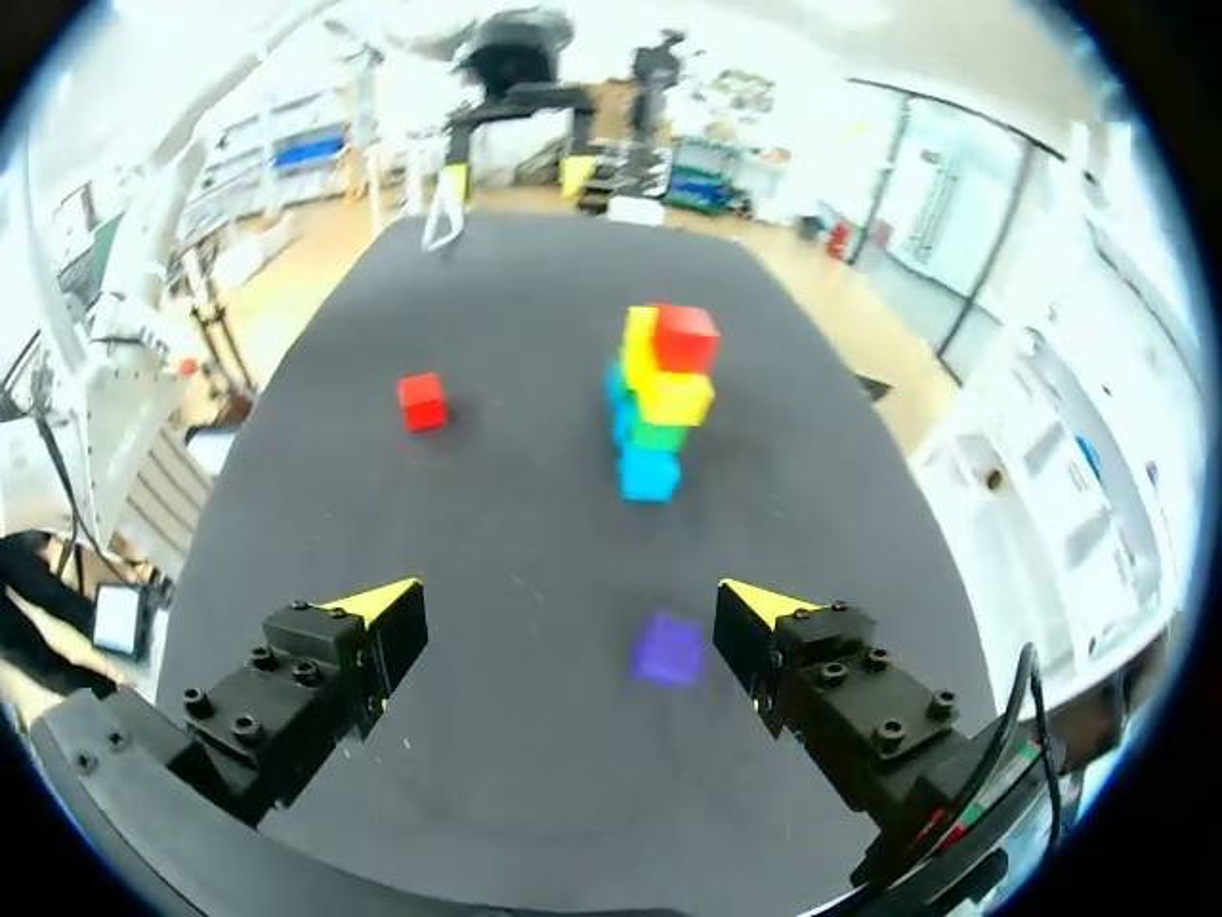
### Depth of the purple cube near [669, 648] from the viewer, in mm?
181 millimeters

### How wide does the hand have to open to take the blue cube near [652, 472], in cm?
4.0 centimeters

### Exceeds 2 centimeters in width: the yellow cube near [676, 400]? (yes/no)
yes

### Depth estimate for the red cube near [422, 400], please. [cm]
27.9 centimeters

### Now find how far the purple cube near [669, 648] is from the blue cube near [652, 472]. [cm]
11.6 centimeters

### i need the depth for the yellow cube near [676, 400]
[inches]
9.1 inches

